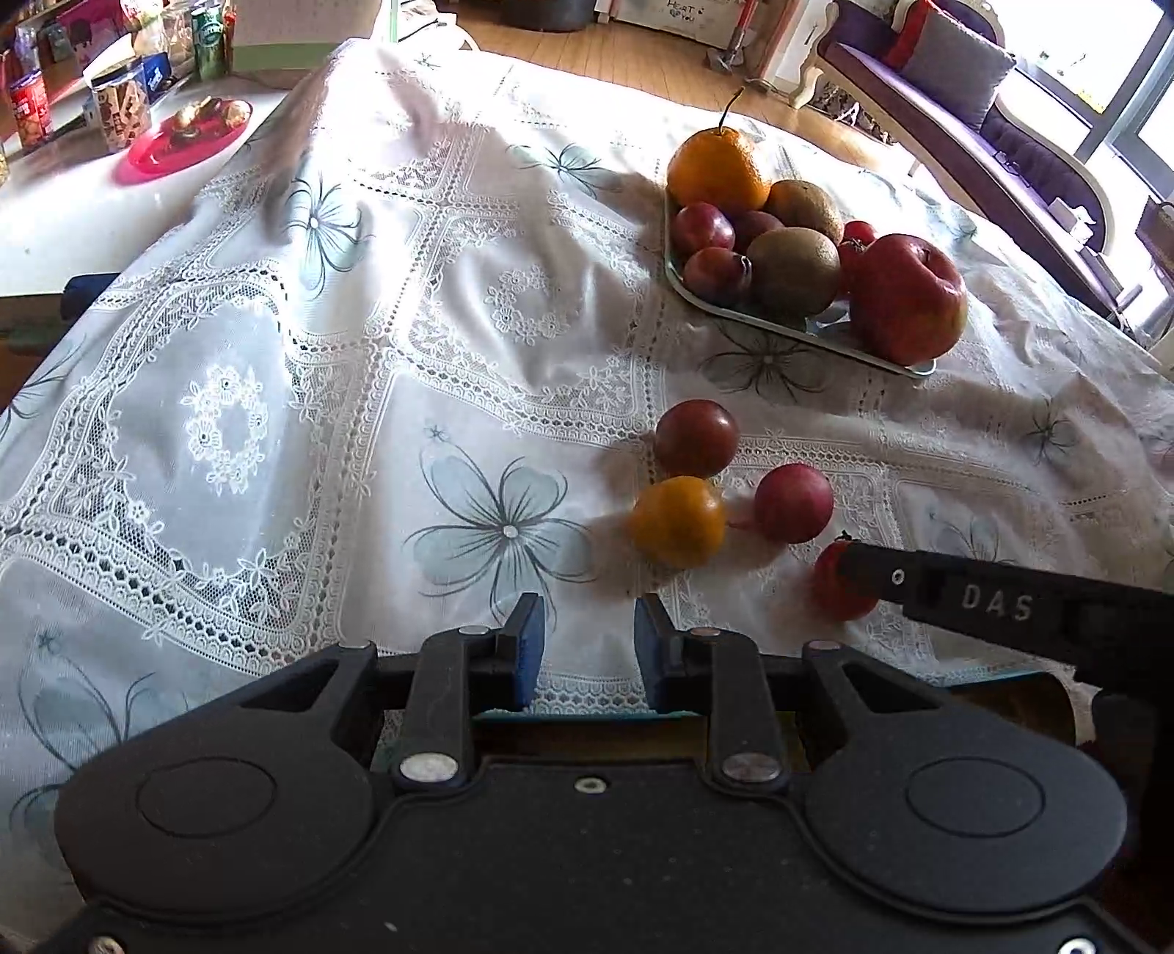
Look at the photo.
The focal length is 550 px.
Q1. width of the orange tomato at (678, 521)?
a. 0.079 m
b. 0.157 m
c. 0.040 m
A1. c

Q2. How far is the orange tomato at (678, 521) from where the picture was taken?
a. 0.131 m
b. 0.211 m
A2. b

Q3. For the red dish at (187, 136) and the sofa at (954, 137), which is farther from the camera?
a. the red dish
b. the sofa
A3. b

